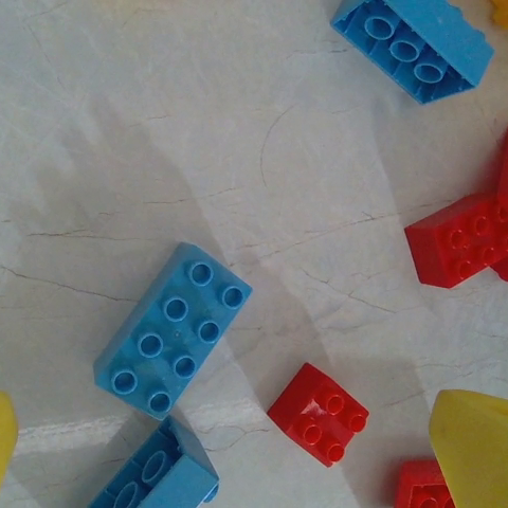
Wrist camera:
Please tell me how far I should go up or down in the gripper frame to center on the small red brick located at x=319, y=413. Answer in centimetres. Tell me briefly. Move the gripper 6.9 centimetres down.
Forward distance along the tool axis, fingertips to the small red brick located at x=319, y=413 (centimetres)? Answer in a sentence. The approach depth from the fingertips to the small red brick located at x=319, y=413 is about 6.5 centimetres.
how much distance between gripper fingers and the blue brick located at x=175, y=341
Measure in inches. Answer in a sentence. The distance separating the blue brick located at x=175, y=341 from the fingertips is 2.7 inches.
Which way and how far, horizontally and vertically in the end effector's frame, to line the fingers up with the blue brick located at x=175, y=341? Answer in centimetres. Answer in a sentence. It's 1.8 centimetres left and 2.7 centimetres down in the gripper's frame.
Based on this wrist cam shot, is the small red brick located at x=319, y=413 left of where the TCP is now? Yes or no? No.
